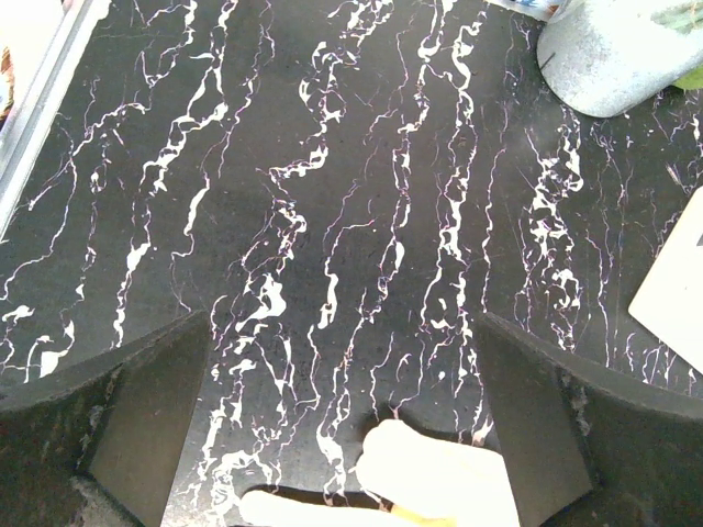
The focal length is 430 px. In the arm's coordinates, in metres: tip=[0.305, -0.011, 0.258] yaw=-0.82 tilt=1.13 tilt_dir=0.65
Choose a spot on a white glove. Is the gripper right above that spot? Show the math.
White glove: at (453, 483)
Going straight down, the gripper lands at: (287, 354)
Error right in the picture ~ 0.147 m
Error up in the picture ~ -0.110 m
Picture right, in the arm's axes = (cos(yaw), sin(yaw)) = (cos(-0.82), sin(-0.82)) = (0.682, -0.731)
Picture up, in the arm's axes = (-sin(yaw), cos(yaw)) = (0.731, 0.682)
Move = error right * picture right + error up * picture up = 0.147 * (0.682, -0.731) + (-0.110) * (0.731, 0.682) = (0.020, -0.182) m
New position = tip + move = (0.305, -0.011) + (0.020, -0.182) = (0.325, -0.193) m
Distance to move = sqrt(0.020**2 + (-0.182)**2) = 0.183 m
Lined up (within 0.02 m)? 0.183 >= 0.02, so no
